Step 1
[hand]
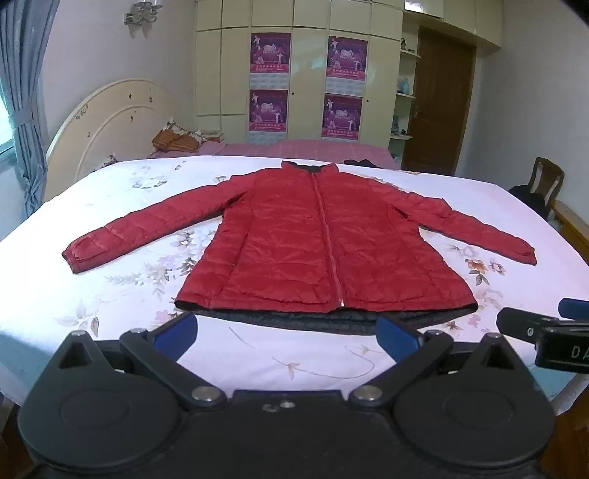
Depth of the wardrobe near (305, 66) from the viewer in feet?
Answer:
Roughly 8 ft.
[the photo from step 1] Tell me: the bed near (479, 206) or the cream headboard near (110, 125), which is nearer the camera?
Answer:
The bed.
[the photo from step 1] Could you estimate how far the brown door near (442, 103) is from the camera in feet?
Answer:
Roughly 9 ft.
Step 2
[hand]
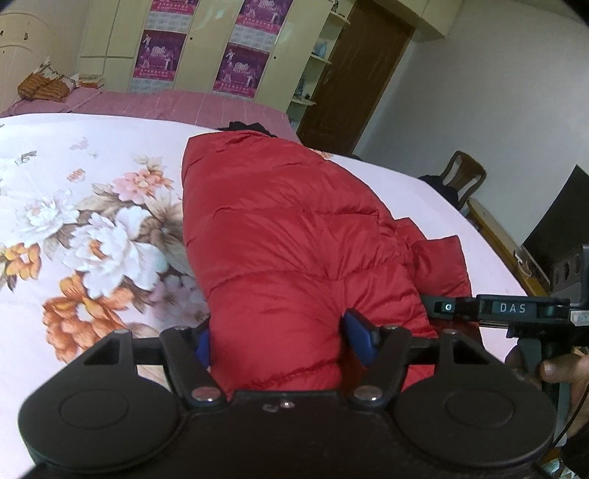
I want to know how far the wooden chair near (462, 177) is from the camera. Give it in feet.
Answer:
Roughly 6 ft.
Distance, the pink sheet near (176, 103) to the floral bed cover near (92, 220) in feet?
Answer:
Roughly 5 ft.
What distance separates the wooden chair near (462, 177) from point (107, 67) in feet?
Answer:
Roughly 11 ft.
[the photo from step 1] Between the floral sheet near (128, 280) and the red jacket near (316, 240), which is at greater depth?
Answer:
The red jacket.
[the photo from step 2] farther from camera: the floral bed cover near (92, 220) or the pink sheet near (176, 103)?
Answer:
The pink sheet.
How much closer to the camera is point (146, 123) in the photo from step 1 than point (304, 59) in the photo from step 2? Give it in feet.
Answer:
1 ft.
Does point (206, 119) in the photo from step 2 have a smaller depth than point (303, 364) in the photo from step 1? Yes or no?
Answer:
No.
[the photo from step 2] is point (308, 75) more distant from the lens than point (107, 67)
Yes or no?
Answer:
Yes.
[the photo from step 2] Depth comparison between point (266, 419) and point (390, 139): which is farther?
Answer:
Point (390, 139).
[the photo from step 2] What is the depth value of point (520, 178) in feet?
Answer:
Roughly 5 ft.
